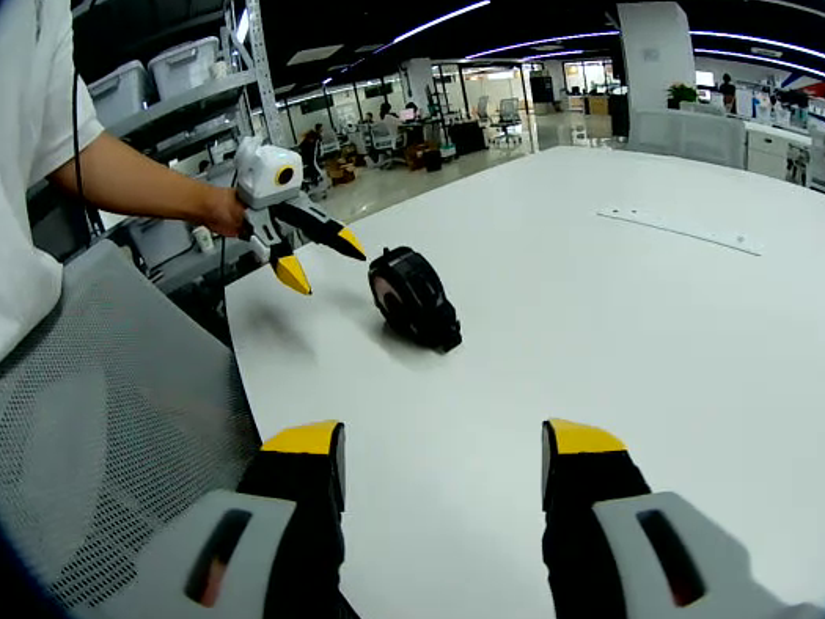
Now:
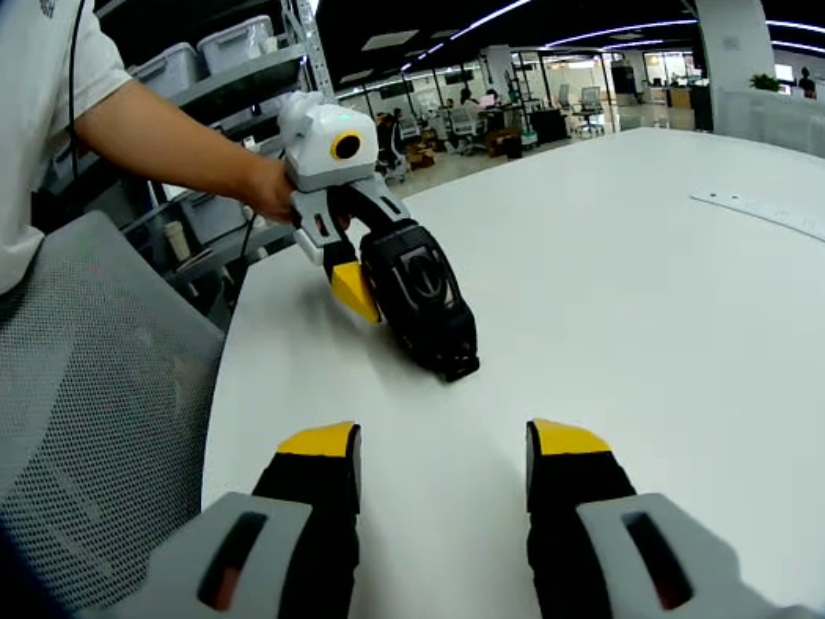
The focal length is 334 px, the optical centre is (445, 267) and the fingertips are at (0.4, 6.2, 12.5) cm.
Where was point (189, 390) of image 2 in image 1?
[212, 396]
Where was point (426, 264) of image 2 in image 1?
[426, 282]
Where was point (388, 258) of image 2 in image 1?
[402, 274]
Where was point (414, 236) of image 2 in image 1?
[414, 259]
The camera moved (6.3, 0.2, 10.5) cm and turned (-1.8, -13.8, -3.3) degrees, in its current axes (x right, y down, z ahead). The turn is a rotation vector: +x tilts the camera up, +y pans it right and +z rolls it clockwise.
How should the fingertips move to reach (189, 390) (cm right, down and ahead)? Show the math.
In image 1: (212, 396)
Lens distortion: too large to triangulate
Depth by eye ≈ 22.7 cm
Right of the camera ≈ -23.9 cm
Down from the camera ≈ 11.4 cm
Offset = (right, down, depth) − fingertips = (-23.9, 11.4, 22.7) − (0.4, 6.2, 12.5) = (-24.3, 5.2, 10.2) cm
Would closing now pinch that exact spot? no
